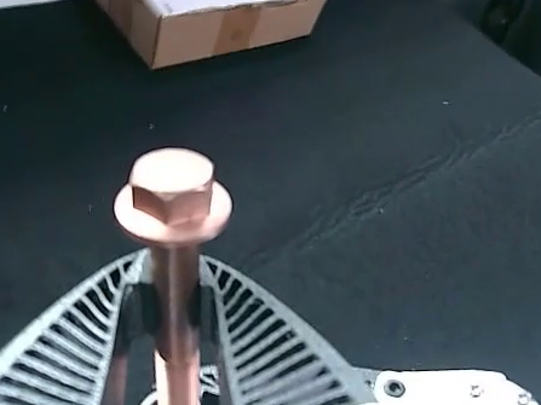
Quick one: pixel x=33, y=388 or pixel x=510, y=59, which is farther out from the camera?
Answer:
pixel x=510, y=59
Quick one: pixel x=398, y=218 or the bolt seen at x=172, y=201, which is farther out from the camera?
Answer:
pixel x=398, y=218
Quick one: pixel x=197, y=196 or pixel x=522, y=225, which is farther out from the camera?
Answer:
pixel x=522, y=225
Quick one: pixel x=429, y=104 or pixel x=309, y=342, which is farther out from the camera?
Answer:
pixel x=429, y=104
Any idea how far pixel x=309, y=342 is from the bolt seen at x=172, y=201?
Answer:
33 mm
